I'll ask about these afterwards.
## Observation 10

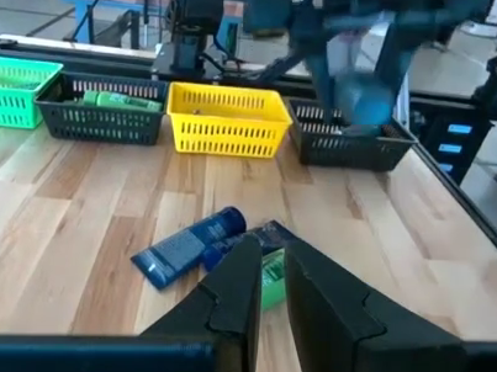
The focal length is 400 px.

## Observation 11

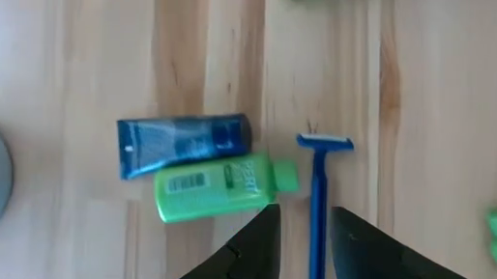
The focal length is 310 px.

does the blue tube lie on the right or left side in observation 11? left
